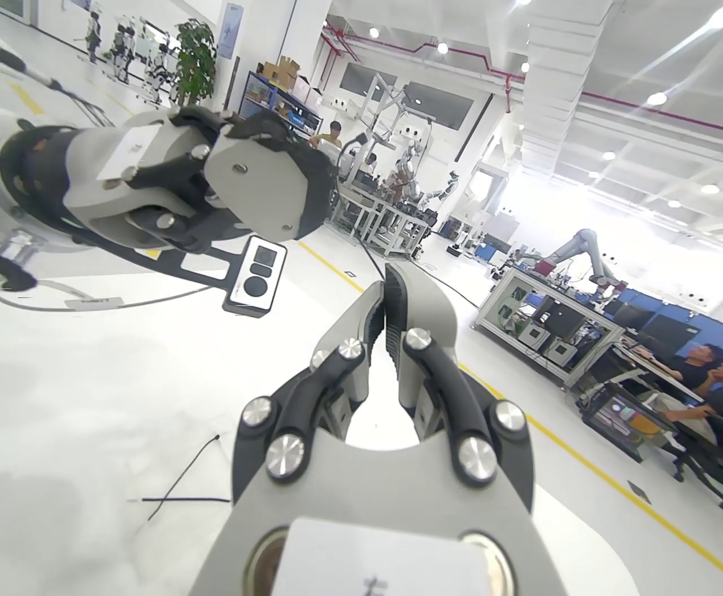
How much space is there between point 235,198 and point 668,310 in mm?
4090

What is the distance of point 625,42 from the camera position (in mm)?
3514

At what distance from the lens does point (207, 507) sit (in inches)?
10.31

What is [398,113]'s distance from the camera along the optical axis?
4.405m

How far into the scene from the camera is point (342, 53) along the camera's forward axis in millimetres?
6252

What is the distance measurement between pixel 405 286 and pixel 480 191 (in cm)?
694.8

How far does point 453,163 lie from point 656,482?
6.000 metres

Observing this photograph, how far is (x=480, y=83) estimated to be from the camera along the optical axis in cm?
540.2

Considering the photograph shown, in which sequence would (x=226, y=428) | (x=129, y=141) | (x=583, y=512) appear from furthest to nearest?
(x=583, y=512) → (x=226, y=428) → (x=129, y=141)

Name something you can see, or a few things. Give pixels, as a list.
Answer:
- tie (370,257)

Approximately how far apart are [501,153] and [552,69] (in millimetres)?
2424

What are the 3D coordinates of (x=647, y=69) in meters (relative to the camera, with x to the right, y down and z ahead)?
(3.863, -3.061, 3.653)

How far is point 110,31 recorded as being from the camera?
13.764 feet

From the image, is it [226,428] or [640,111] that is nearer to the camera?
[226,428]

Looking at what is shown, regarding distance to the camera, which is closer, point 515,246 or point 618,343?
point 618,343

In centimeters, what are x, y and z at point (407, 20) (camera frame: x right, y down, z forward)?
(47.9, -512.0, 497.9)

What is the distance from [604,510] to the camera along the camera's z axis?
1507 millimetres

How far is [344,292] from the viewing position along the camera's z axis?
2.469m
